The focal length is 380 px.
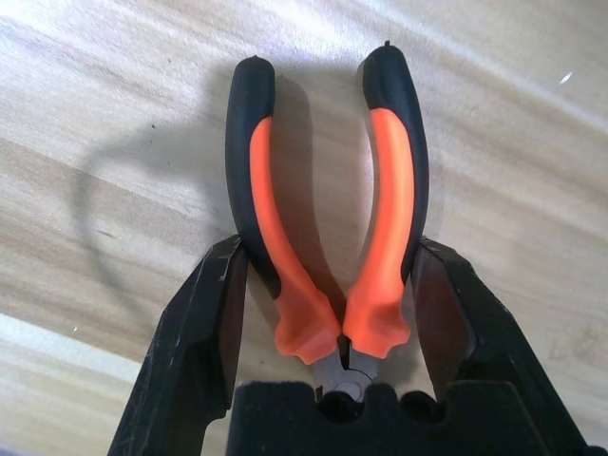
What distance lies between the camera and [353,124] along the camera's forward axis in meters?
0.116

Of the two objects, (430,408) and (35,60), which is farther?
(35,60)

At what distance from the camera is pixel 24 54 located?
0.110m

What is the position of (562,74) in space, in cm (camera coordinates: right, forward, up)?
(8.0, 11.4, 4.6)

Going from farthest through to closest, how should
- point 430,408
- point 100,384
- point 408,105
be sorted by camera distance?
point 100,384, point 408,105, point 430,408

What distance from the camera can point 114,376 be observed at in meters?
0.132

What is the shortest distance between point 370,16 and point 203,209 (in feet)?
0.253

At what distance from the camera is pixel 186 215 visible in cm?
12.1

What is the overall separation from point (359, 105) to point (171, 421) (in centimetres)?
9.6

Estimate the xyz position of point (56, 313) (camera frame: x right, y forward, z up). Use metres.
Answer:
(-0.082, 0.127, -0.030)

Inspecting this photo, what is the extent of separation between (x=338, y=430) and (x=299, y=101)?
3.57 inches

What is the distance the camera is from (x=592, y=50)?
0.113 metres

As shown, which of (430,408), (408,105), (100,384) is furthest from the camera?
(100,384)

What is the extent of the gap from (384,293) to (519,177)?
58 mm

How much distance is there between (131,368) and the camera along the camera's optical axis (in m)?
0.131

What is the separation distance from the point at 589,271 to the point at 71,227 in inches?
6.81

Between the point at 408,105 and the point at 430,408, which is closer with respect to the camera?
the point at 430,408

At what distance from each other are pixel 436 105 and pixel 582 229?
2.56 inches

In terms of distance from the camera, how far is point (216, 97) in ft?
0.373

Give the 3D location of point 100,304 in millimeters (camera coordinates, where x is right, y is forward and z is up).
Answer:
(-67, 126, -27)

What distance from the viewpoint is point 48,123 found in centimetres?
11.4

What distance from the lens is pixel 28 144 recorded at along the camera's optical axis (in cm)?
11.5

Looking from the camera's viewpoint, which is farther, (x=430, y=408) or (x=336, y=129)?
(x=336, y=129)
